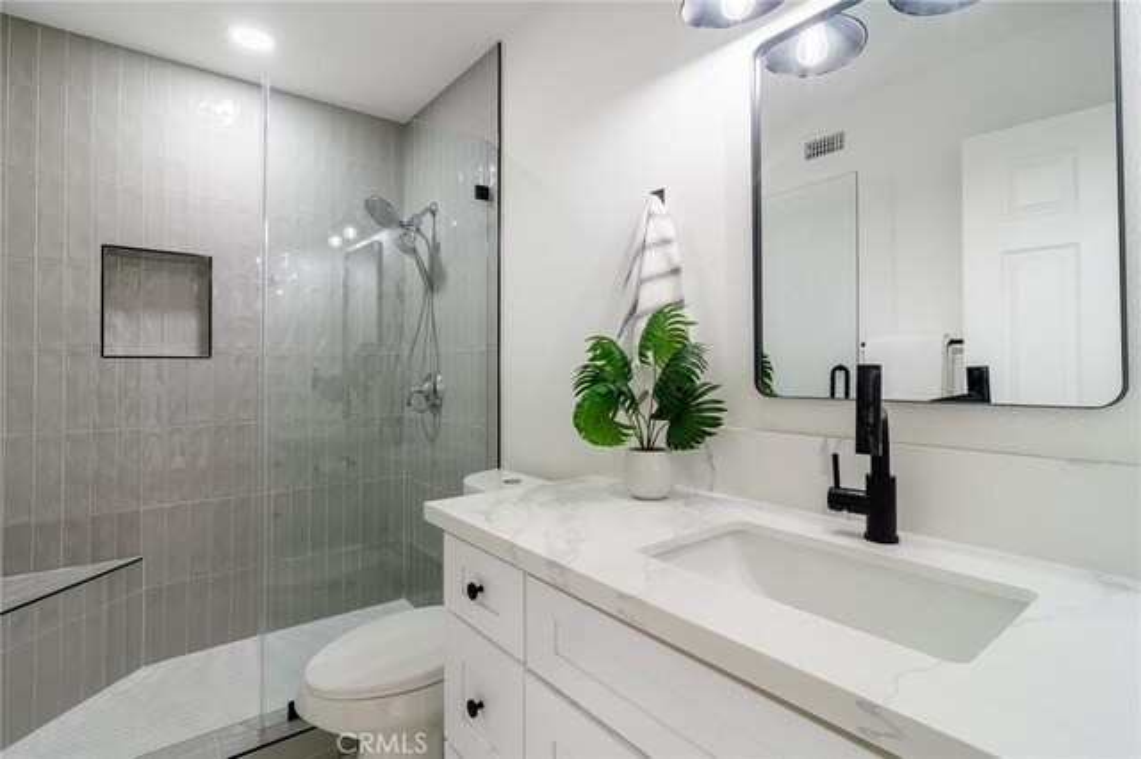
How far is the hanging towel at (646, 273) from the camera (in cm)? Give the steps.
Opposite edges: (653, 190), (635, 350)
Actual size ≈ 38.6 cm
Size in pixels = √((653 − 635)² + (350 − 190)²) = 161 px
Focal length ≈ 530 px
Depth = focal length × actual size ÷ size in pixels = 530 × 38.6 ÷ 161 = 127.1 cm
